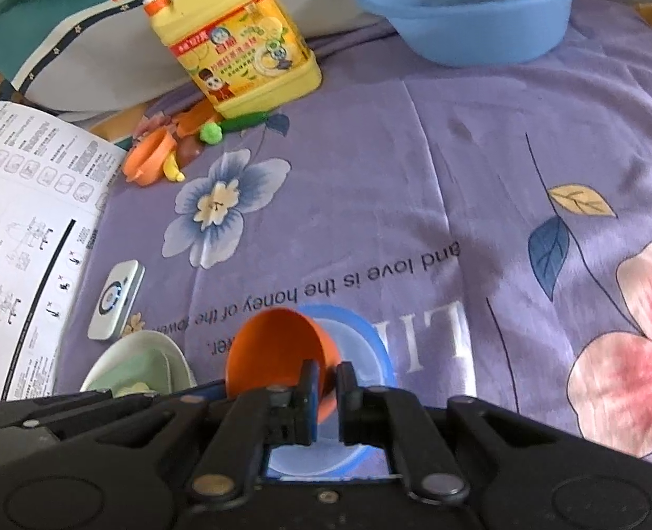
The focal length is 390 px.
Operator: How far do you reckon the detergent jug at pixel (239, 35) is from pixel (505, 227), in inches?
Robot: 14.1 in
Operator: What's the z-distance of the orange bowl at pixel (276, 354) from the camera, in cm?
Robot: 17.2 cm
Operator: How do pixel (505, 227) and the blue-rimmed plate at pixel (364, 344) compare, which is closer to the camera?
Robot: the blue-rimmed plate at pixel (364, 344)
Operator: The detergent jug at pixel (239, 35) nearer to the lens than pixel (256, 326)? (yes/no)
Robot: no
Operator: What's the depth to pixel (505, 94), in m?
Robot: 0.312 m
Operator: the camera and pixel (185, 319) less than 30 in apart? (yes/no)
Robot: yes
